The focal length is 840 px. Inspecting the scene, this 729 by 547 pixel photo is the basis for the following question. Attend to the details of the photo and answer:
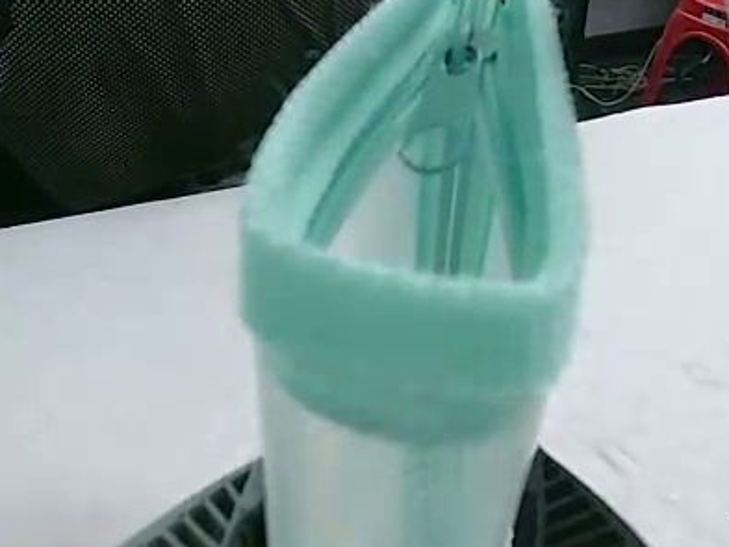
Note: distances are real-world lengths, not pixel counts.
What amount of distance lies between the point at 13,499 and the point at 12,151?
39.6 centimetres

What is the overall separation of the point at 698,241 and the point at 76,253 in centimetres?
33.5

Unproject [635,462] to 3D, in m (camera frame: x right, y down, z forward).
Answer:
(0.105, 0.073, 0.327)

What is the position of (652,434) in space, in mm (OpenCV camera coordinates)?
(115, 65, 339)

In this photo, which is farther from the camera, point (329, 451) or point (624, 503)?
point (624, 503)

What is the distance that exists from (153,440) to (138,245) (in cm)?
15.2

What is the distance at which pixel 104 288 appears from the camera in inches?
16.81

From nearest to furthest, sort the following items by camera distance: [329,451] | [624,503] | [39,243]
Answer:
1. [329,451]
2. [624,503]
3. [39,243]

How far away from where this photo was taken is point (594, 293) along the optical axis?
0.419m

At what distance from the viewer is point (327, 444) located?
0.317ft

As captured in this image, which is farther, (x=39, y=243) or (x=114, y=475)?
(x=39, y=243)

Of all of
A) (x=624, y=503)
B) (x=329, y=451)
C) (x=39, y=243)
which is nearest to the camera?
(x=329, y=451)

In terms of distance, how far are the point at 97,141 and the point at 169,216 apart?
0.630 ft

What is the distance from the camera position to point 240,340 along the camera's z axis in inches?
15.35

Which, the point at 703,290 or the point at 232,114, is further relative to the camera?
the point at 232,114

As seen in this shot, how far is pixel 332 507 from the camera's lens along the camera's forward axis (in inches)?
4.07

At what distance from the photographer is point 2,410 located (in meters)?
0.354

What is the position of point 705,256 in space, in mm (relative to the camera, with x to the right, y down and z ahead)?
(176, -8, 444)

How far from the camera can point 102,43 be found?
0.587 m

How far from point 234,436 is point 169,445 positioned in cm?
2.7

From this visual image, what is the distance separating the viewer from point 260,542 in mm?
119

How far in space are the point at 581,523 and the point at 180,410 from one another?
0.865 ft

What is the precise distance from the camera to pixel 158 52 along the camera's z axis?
601mm
